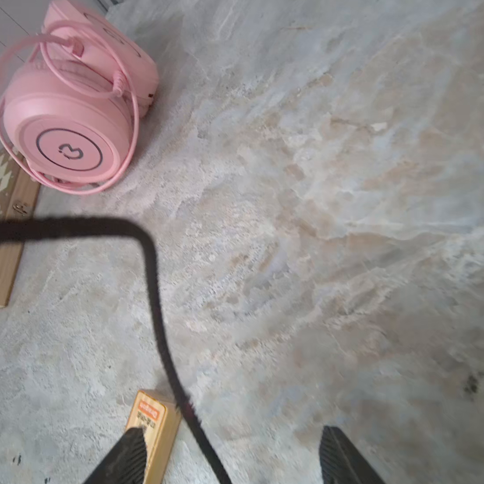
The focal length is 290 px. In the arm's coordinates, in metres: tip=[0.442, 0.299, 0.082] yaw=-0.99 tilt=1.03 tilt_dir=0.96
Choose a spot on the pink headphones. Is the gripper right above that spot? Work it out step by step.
Pink headphones: pixel (66, 118)
Spot straight below the gripper: (293, 438)
Offset right in the image ≈ -0.133 m
Offset up in the image ≈ 0.209 m
Image right, in the arm's axes = (cos(yaw), sin(yaw)) = (cos(-0.99), sin(-0.99)) = (0.549, -0.836)
Image up, in the arm's axes = (-sin(yaw), cos(yaw)) = (0.836, 0.549)
Move = offset right × image right + offset up × image up = -0.133 × (0.549, -0.836) + 0.209 × (0.836, 0.549) = (0.102, 0.226) m
New position = tip + move = (0.442, 0.299) + (0.102, 0.226) = (0.544, 0.525) m
Length of the move = √(0.102² + 0.226²) = 0.248 m
Lined up (within 0.02 m)? 0.248 ≥ 0.02, so no
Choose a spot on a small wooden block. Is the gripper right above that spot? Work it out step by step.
Small wooden block: pixel (156, 415)
Spot straight below the gripper: (293, 438)
Offset right in the image ≈ -0.076 m
Offset up in the image ≈ 0.010 m
Image right, in the arm's axes = (cos(yaw), sin(yaw)) = (cos(-0.99), sin(-0.99)) = (0.549, -0.836)
Image up, in the arm's axes = (-sin(yaw), cos(yaw)) = (0.836, 0.549)
Move = offset right × image right + offset up × image up = -0.076 × (0.549, -0.836) + 0.010 × (0.836, 0.549) = (-0.033, 0.069) m
New position = tip + move = (0.442, 0.299) + (-0.033, 0.069) = (0.409, 0.368) m
Length of the move = √((-0.033)² + 0.069²) = 0.076 m
Lined up (within 0.02 m)? 0.076 ≥ 0.02, so no
